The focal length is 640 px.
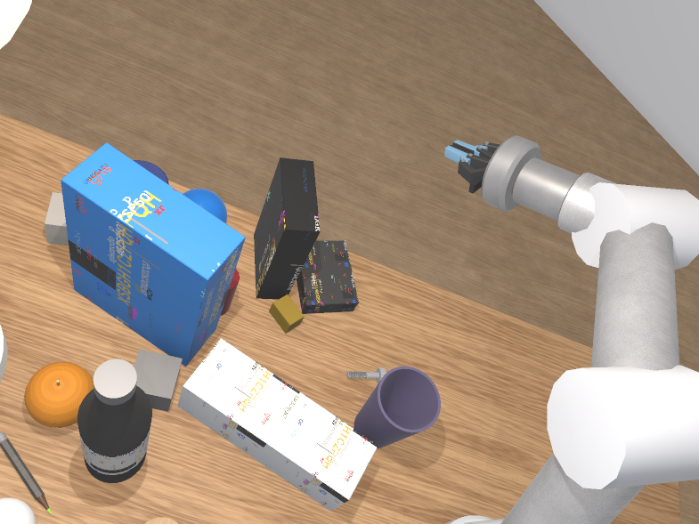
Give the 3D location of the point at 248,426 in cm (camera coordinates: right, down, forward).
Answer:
(-10.1, 16.6, 64.3)

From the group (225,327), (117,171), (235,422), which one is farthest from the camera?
(225,327)

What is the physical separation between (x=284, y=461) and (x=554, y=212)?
1.268ft

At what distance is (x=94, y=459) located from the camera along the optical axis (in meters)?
0.57

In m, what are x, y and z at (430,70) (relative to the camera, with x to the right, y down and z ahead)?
(0.326, -0.771, 2.571)

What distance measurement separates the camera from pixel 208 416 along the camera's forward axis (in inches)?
26.43

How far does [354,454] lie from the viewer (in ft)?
2.17

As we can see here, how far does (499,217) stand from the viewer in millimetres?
2289

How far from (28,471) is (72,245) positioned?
22.3 centimetres

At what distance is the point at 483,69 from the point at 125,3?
4.674 ft

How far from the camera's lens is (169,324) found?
25.90 inches

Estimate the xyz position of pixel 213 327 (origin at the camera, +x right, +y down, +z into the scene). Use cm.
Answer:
(-15.5, 7.5, 72.8)

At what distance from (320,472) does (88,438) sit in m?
0.23

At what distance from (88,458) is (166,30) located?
197.6 cm

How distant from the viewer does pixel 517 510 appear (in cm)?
57.1

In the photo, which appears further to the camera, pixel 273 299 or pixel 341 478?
pixel 273 299

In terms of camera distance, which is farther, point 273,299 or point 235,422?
point 273,299

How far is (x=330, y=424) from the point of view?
669 mm

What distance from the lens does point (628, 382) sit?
45.5cm

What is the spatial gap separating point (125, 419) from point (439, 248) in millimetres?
1704

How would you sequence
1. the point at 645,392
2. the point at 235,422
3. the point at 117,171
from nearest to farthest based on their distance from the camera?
the point at 645,392 → the point at 117,171 → the point at 235,422

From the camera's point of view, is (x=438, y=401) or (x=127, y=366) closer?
(x=127, y=366)

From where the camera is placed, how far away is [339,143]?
223.1 centimetres
